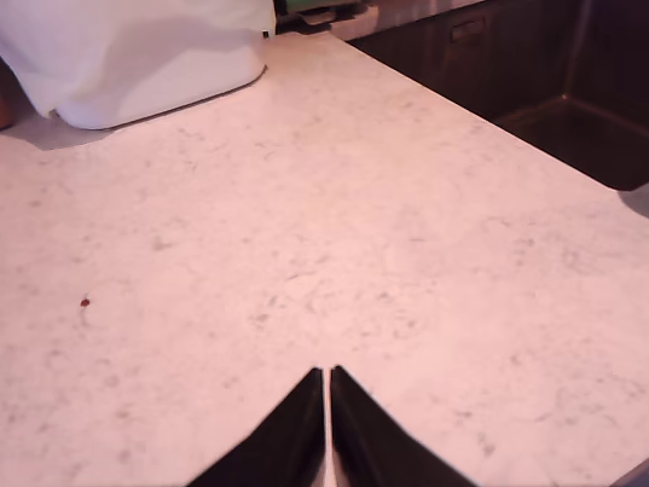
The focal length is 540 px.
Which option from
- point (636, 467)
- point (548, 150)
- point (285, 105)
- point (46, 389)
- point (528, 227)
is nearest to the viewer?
point (636, 467)

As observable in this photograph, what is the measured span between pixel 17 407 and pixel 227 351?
0.104 meters

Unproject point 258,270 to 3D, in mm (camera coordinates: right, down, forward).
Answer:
(-40, 16, 330)

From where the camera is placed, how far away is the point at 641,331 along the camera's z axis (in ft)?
0.912

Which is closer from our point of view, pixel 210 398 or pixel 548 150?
pixel 210 398

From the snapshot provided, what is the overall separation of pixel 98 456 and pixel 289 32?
20.40 inches

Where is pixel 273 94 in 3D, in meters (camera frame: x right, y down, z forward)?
(-0.047, -0.138, 0.513)

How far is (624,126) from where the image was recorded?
833mm

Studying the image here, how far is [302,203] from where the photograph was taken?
0.380 meters

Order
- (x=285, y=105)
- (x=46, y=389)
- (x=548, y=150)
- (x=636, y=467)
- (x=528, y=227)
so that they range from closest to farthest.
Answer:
(x=636, y=467) → (x=46, y=389) → (x=528, y=227) → (x=285, y=105) → (x=548, y=150)

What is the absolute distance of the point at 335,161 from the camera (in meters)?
0.420

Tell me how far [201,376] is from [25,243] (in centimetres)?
17.8

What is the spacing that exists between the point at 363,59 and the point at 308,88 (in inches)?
3.10

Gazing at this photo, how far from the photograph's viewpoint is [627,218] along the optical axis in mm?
347

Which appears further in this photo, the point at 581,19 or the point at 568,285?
the point at 581,19

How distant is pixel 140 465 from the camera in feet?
0.774

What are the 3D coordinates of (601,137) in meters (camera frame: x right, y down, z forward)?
(0.406, -0.156, 0.825)

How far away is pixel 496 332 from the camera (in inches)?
11.13

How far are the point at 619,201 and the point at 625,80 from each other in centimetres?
55.9

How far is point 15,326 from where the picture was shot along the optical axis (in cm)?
30.4

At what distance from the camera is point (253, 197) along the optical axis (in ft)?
1.275

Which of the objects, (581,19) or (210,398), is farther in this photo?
(581,19)

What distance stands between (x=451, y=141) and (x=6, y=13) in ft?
1.089
